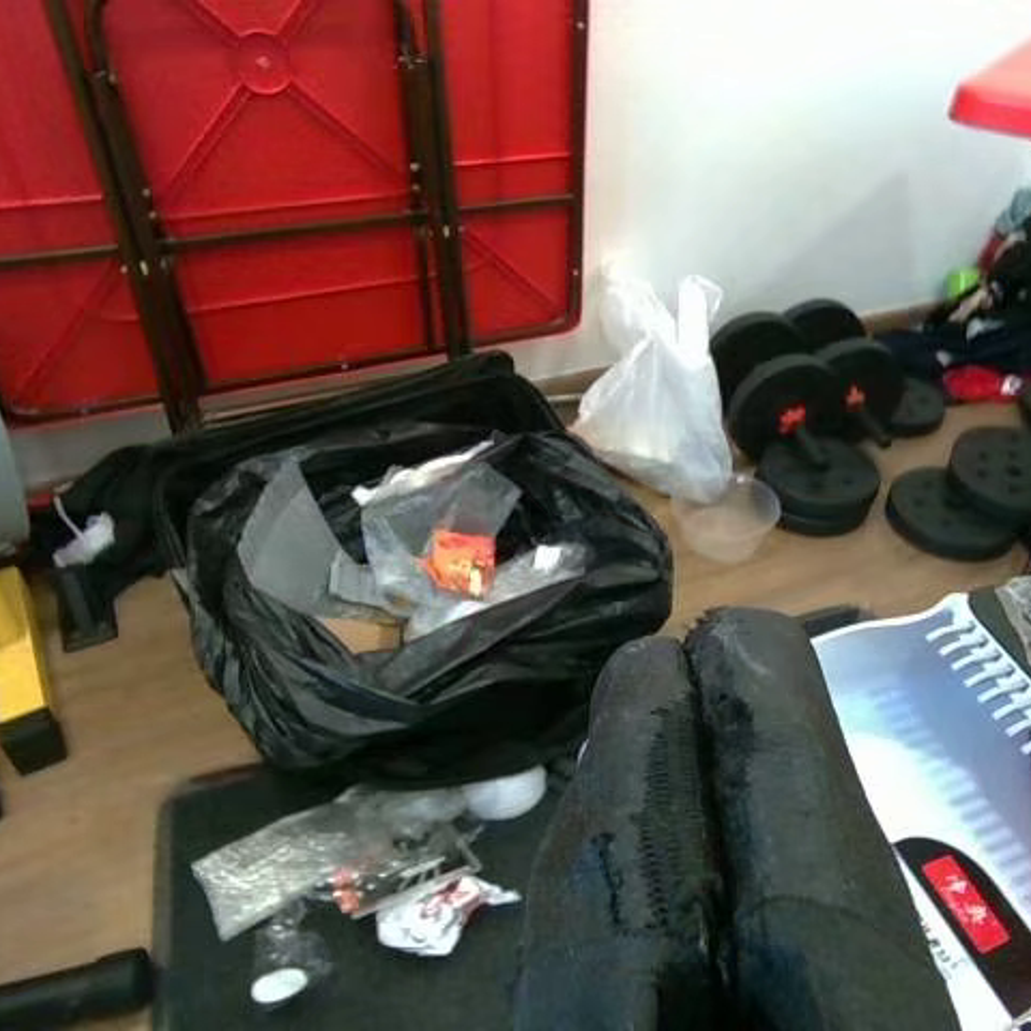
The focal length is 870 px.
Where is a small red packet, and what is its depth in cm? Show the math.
Position in the image: (458, 563)
Opposite edges: (427, 559), (493, 568)
Apparent size = sqrt((493 - 427)^2 + (568 - 559)^2) = 67 px
Actual size ≈ 7.6 cm
Depth = focal length * actual size / apparent size = 870 * 7.6 / 67 = 98.7 cm
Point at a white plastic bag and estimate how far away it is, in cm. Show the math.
Position in the image: (649, 413)
Opposite edges: (648, 484), (662, 302)
Apparent size = sqrt((662 - 648)^2 + (484 - 302)^2) = 183 px
Actual size ≈ 28.9 cm
Depth = focal length * actual size / apparent size = 870 * 28.9 / 183 = 137.4 cm
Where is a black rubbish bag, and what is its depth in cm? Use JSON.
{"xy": [484, 696], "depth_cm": 83.2}
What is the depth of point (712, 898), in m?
0.064
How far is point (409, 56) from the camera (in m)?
1.069
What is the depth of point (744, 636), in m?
0.085
